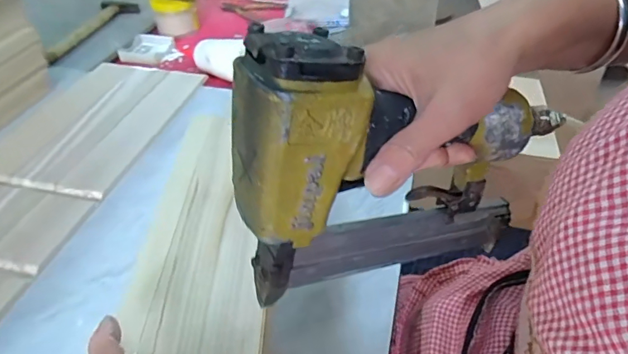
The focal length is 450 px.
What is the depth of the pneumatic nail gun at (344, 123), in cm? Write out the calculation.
Edge pixels: (233, 121), (565, 121)
Real span ≈ 20.0 cm
Span in pixels = 565 - 233 = 332 px
Distance = focal length × real span / span in pixels = 450 × 20.0 / 332 = 27.1 cm
